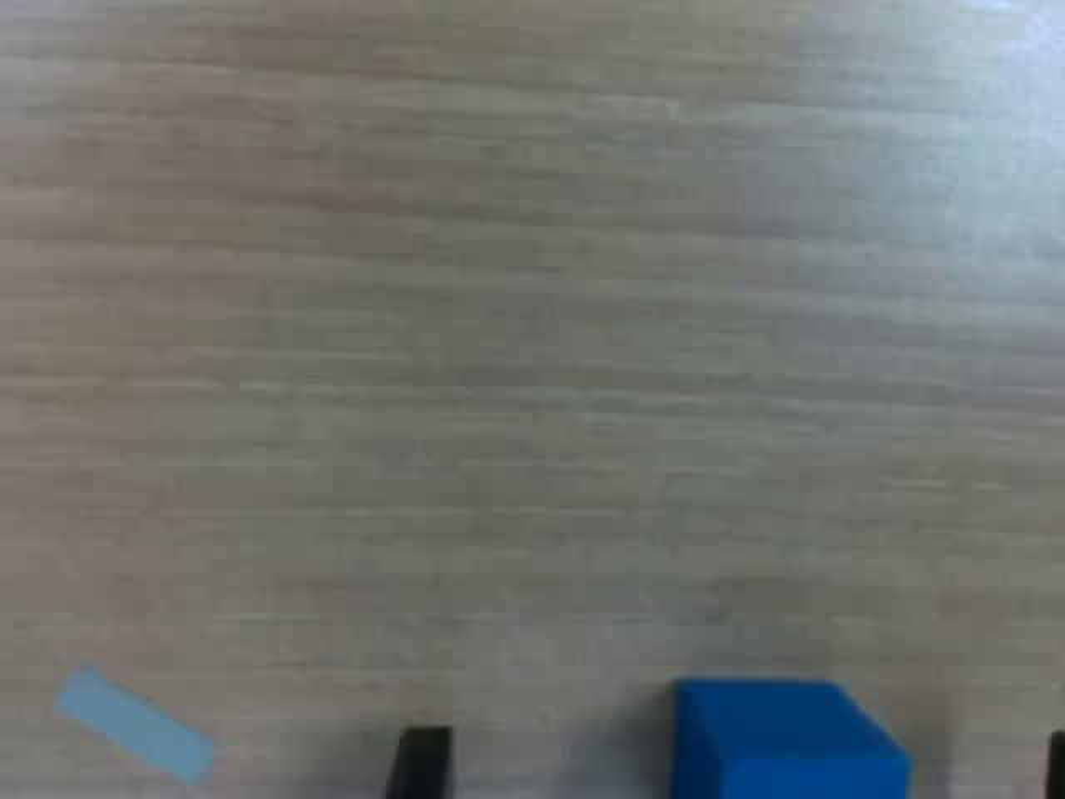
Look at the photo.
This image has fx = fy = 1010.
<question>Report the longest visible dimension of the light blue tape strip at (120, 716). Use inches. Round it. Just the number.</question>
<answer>1</answer>
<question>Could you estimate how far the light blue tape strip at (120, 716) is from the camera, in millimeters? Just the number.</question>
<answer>148</answer>
